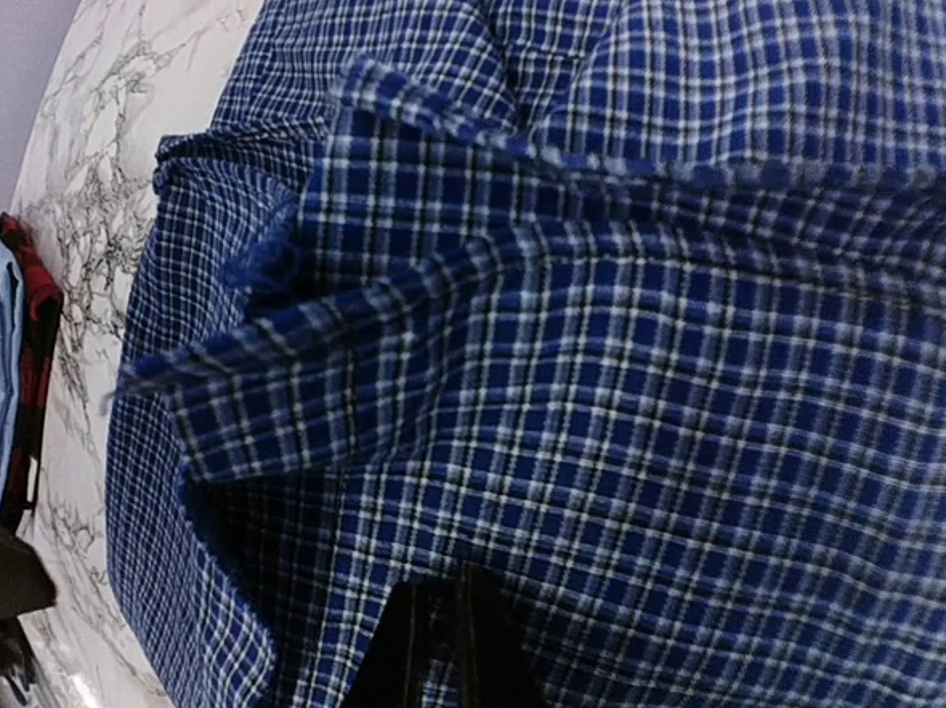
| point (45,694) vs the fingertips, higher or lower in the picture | lower |
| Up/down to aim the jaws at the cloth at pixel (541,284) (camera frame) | up |
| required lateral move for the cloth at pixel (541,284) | right |
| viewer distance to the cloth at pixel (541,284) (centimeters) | 10.0 |
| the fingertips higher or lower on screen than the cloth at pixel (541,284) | lower |
